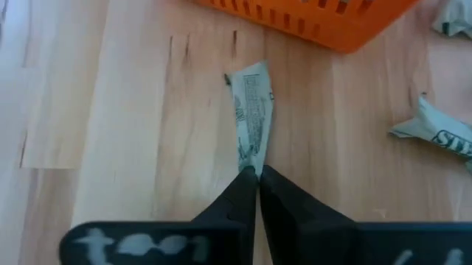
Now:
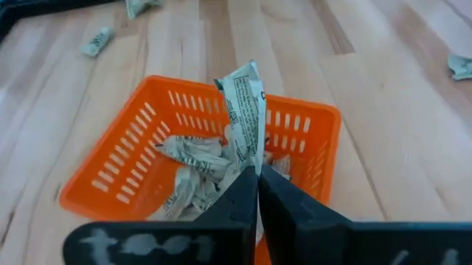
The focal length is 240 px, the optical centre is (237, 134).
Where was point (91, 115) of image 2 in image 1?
out of view
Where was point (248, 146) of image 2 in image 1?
moved
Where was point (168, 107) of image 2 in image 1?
out of view
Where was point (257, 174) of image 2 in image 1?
on the gripper
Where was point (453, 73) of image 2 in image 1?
out of view
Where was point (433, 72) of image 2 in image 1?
out of view
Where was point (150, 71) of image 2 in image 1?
out of view
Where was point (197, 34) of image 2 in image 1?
out of view
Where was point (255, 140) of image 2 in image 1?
moved
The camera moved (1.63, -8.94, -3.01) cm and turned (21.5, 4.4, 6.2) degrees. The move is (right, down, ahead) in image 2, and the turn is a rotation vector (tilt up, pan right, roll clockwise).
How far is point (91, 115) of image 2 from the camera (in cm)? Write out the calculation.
Same point in image 1: out of view, so can't triangulate
Depth ≈ 25.9 cm
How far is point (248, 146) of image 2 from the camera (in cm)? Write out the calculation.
Same point in image 1: it moved, so can't triangulate
Depth ≈ 11.5 cm
